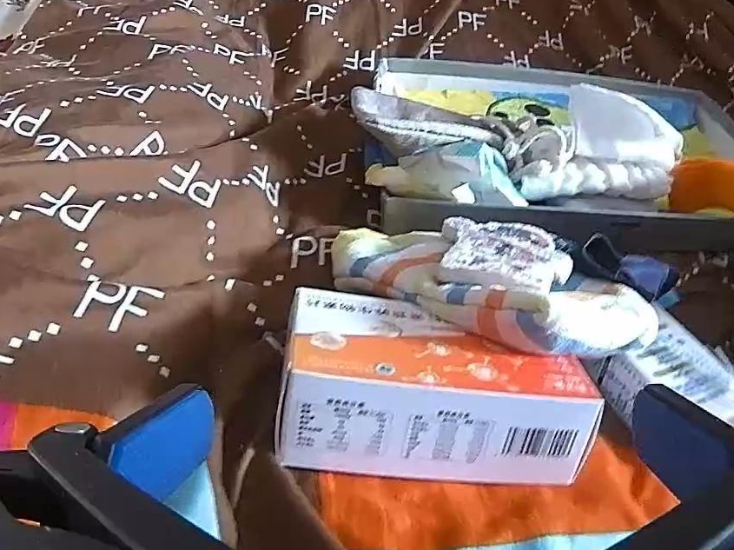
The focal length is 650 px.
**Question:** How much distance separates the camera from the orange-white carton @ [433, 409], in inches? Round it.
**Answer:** Roughly 10 in.

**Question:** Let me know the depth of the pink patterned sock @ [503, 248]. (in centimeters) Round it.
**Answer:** Roughly 34 cm.

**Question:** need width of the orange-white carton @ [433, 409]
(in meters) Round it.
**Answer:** Roughly 0.07 m.

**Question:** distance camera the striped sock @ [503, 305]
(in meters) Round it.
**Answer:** Roughly 0.28 m.

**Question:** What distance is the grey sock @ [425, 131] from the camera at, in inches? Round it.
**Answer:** Roughly 17 in.

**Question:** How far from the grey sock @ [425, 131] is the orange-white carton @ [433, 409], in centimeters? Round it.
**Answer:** Roughly 24 cm.

